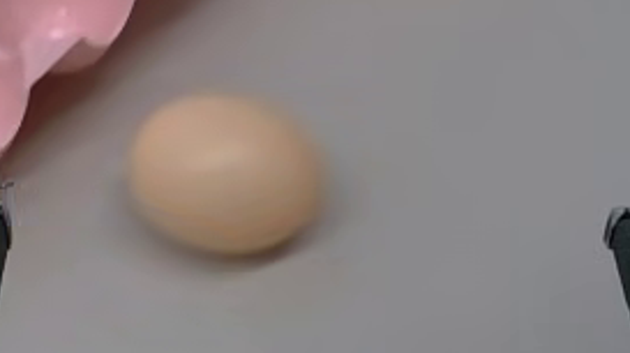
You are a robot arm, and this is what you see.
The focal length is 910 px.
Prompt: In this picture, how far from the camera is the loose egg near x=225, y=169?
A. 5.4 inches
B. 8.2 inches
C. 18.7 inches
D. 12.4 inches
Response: B. 8.2 inches

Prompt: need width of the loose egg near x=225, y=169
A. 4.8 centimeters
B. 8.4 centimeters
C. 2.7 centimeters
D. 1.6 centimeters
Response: A. 4.8 centimeters

